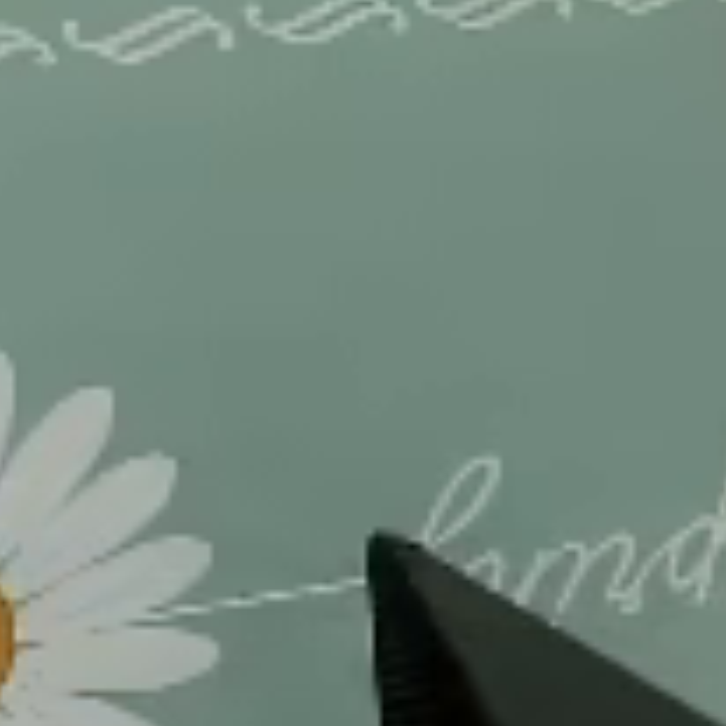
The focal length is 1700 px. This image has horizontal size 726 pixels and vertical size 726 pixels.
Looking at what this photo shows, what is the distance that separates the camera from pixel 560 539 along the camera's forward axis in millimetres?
364

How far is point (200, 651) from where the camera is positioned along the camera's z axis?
0.339 metres

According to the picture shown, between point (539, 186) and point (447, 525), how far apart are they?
0.235ft

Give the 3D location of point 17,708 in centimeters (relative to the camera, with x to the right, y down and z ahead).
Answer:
(-6.7, 6.8, 32.7)

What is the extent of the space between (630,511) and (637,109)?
8.5 cm

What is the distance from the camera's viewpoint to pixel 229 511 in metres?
0.337

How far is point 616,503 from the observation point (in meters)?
0.367

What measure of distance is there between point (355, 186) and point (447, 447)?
5.8 centimetres

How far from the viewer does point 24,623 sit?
0.325m

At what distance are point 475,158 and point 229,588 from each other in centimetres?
9.9

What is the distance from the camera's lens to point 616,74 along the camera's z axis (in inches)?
13.78

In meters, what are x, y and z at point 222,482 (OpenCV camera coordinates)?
(-0.028, 0.024, 0.335)

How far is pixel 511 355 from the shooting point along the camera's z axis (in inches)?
13.89

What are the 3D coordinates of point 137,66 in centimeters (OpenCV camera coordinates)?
(-4.2, -5.6, 31.5)

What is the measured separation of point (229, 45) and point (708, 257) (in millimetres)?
113

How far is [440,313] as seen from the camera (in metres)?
0.346

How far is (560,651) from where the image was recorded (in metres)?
0.098

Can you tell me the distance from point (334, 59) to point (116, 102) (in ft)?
0.144
